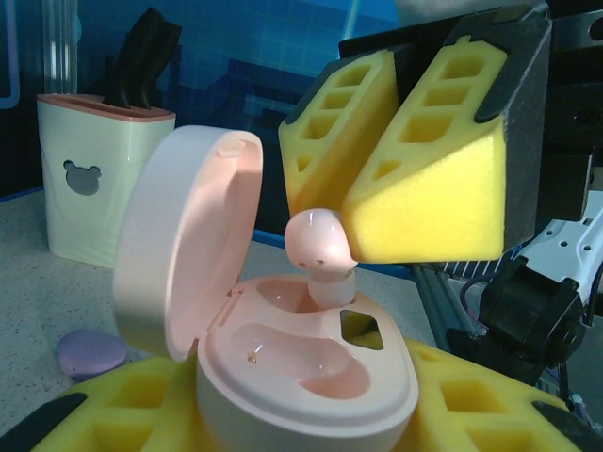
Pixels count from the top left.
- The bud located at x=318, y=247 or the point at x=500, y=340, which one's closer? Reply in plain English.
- Of the point at x=500, y=340 and the bud located at x=318, y=247, the lower depth value goes to the bud located at x=318, y=247.
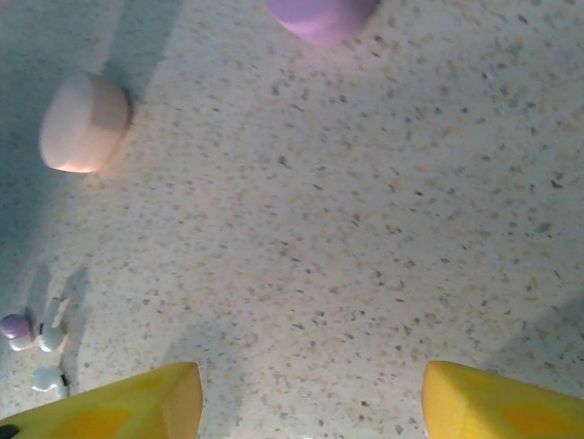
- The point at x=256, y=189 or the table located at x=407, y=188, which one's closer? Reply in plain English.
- Of the table located at x=407, y=188 and the point at x=256, y=189, the lower depth value goes to the table located at x=407, y=188.
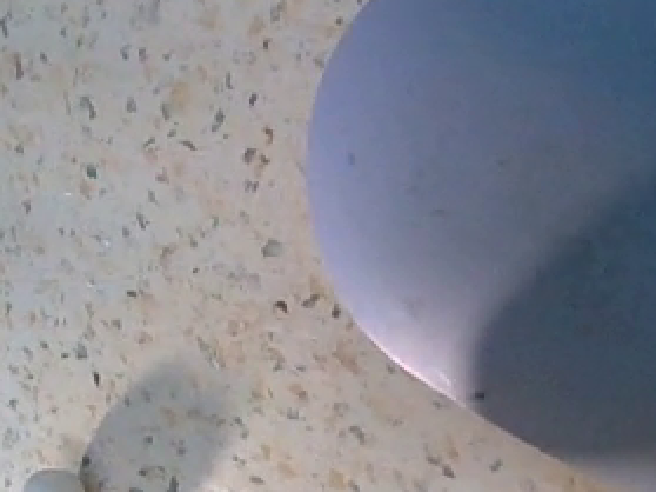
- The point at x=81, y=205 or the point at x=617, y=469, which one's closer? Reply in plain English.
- Of the point at x=617, y=469 and the point at x=81, y=205, the lower depth value goes to the point at x=617, y=469.
